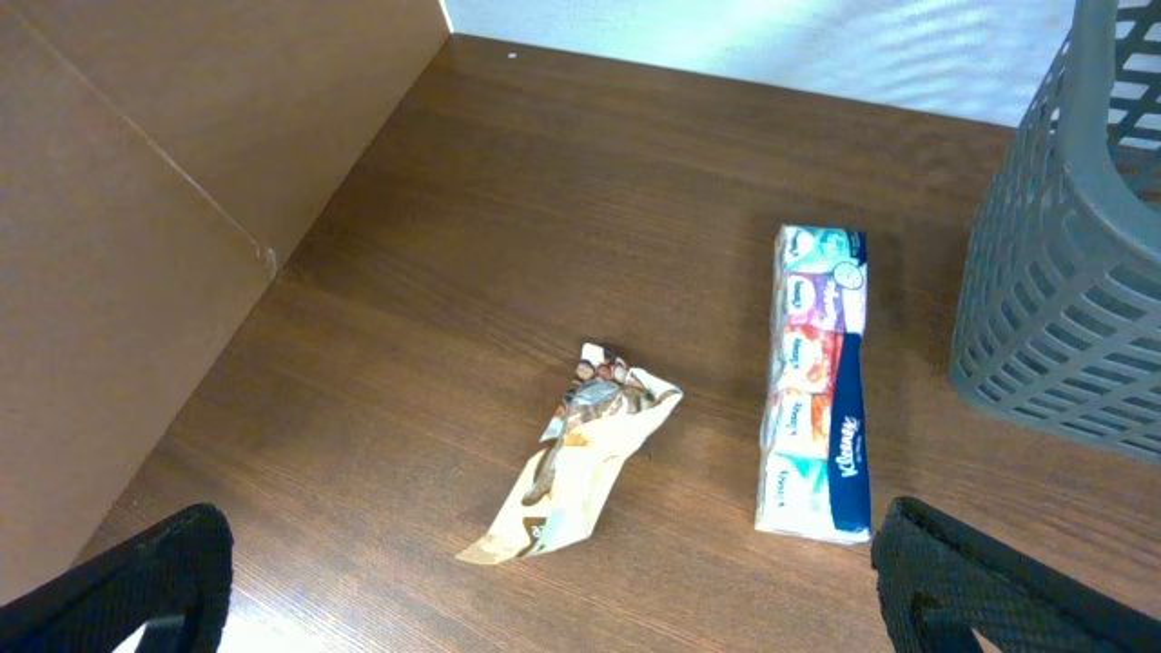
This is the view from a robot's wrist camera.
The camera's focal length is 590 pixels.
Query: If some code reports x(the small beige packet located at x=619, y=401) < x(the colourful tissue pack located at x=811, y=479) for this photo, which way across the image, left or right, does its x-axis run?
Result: right
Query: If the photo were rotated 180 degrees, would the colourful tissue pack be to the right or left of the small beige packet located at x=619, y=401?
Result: left
